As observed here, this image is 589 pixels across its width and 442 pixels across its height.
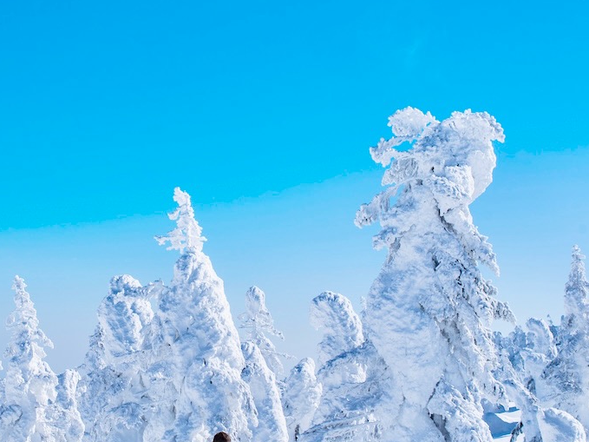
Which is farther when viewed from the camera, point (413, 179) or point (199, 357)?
point (199, 357)

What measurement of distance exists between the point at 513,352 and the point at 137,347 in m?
48.1

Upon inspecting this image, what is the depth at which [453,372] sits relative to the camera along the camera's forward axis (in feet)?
46.0

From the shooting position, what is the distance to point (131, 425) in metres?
30.0

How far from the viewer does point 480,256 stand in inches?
557

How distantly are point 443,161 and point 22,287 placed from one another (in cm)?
3000

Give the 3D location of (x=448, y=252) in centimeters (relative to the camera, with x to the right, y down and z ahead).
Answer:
(273, 58, 1404)

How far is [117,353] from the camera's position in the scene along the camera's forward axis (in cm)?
3323

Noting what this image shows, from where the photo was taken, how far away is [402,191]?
14.5m

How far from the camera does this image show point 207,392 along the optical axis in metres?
17.0

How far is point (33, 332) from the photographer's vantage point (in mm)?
38958

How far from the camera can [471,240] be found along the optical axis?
14.2m

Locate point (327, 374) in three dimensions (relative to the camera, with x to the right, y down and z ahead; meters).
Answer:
(0.63, 3.04, 14.97)

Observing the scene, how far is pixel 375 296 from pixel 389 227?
1.31 m

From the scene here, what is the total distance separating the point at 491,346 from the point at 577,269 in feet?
92.9

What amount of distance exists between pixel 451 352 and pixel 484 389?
33.3 inches

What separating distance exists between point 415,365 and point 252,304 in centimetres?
2976

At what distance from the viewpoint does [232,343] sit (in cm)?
1910

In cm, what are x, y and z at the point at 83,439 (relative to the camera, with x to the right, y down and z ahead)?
(-1424, 1480, 4954)

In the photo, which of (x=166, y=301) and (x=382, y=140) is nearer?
(x=382, y=140)

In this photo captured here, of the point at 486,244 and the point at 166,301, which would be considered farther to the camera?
the point at 166,301
